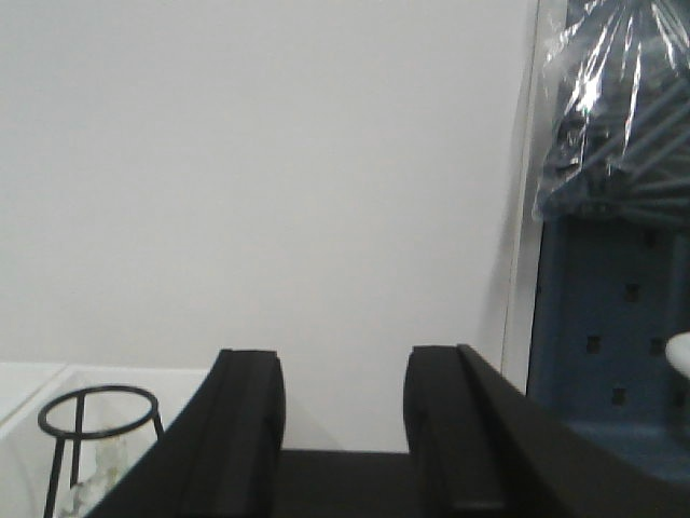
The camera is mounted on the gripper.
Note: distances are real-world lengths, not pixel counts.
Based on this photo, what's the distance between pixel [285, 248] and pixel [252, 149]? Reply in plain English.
4.3 inches or so.
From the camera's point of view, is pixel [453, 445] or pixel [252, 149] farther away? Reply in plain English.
The more distant is pixel [252, 149].
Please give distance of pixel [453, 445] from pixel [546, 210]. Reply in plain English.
Close to 17.4 inches.
